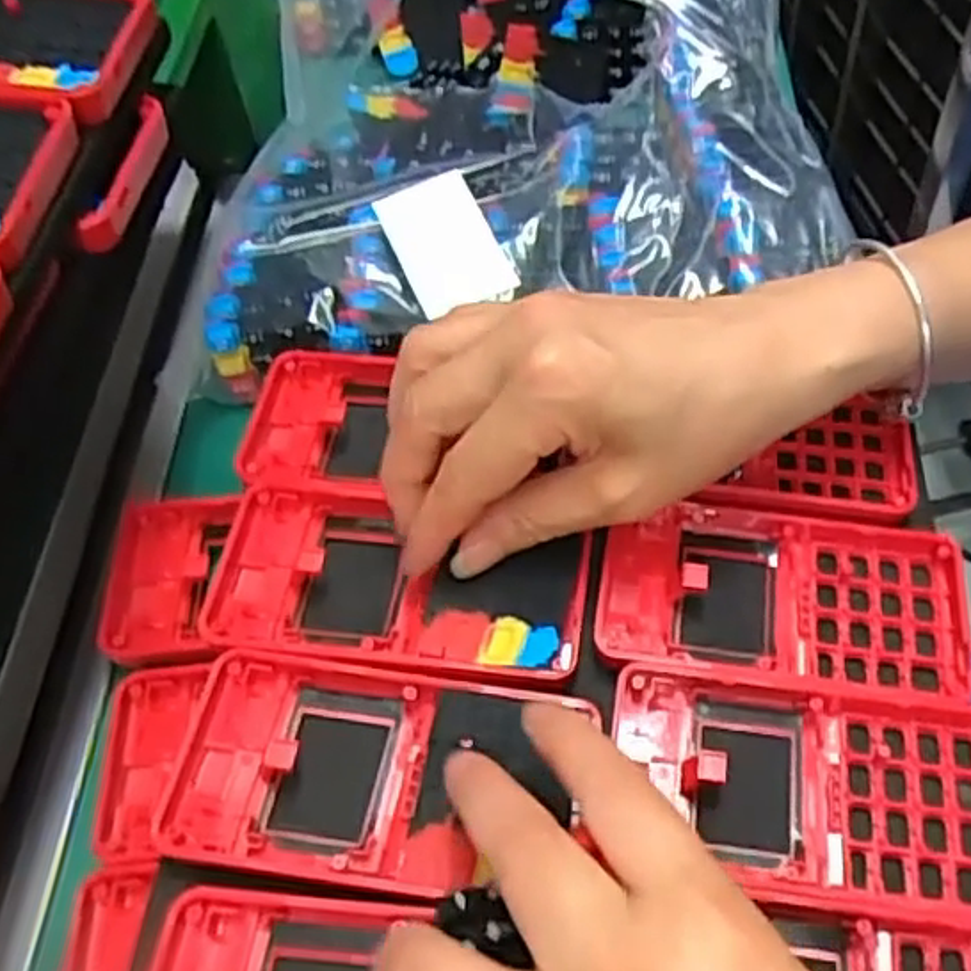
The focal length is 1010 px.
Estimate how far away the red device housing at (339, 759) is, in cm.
30.4
